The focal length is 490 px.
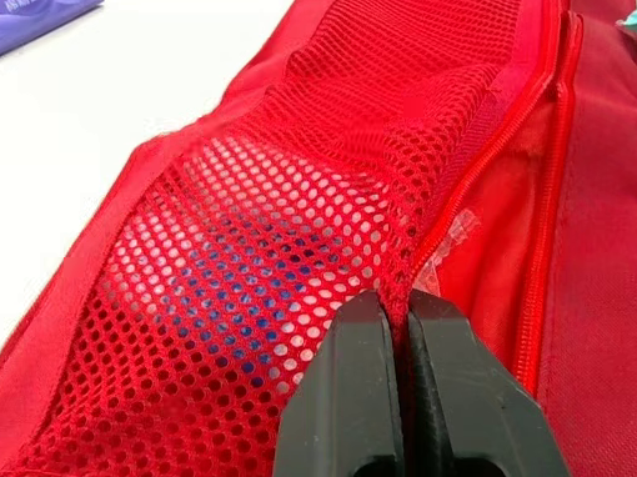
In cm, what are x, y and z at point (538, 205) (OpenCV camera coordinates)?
(6.4, -1.0, 13.8)

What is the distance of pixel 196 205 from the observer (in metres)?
0.144

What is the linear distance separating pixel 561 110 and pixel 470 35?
5.1 centimetres

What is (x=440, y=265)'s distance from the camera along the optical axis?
120mm

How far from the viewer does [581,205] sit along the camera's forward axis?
5.46 inches

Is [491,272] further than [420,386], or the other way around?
[491,272]

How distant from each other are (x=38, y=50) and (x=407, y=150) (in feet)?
1.377

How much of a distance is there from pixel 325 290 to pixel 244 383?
27 millimetres

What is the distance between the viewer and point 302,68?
197mm

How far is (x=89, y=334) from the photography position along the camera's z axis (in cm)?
12.4

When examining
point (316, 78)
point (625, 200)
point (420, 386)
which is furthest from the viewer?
point (316, 78)

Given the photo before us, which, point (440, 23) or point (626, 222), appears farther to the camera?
point (440, 23)

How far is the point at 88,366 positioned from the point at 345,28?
159mm

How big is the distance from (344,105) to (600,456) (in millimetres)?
131

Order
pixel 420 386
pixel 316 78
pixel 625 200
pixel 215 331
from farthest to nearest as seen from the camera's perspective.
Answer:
1. pixel 316 78
2. pixel 625 200
3. pixel 215 331
4. pixel 420 386

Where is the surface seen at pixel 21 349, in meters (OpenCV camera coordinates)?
(-0.081, 0.030, 0.136)

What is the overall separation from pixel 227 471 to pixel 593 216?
0.388ft

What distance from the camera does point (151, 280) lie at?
0.126 metres

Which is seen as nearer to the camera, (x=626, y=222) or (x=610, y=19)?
(x=626, y=222)

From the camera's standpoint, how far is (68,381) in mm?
118

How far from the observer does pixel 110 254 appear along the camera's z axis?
0.140 meters

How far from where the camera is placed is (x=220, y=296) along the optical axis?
0.116 meters

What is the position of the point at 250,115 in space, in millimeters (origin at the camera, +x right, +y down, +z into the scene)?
(-24, -44, 181)
